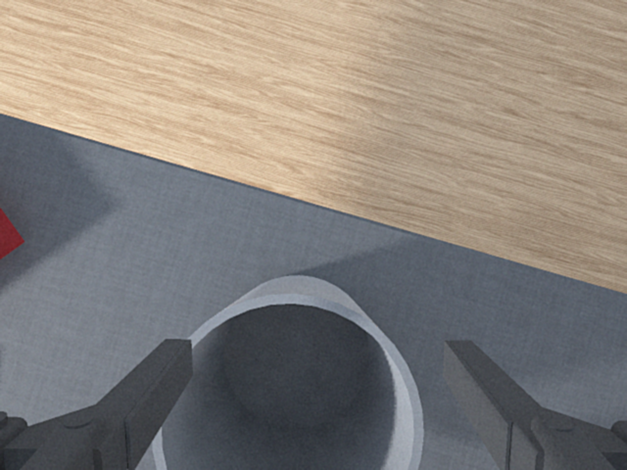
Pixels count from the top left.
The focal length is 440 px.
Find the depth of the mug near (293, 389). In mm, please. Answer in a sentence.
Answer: Along the camera's viewing axis, the mug near (293, 389) is 231mm out.
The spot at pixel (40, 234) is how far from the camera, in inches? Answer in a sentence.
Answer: The estimated depth of the spot at pixel (40, 234) from the camera is 9.3in.
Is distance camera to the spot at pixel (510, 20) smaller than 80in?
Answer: Yes.
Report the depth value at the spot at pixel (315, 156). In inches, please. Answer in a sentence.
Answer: Seen from the camera, the spot at pixel (315, 156) lies at a depth of 35.4in.
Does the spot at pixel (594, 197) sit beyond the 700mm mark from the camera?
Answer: Yes.
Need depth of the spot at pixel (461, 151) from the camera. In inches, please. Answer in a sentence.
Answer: The spot at pixel (461, 151) lies at roughly 35.6in from the camera.
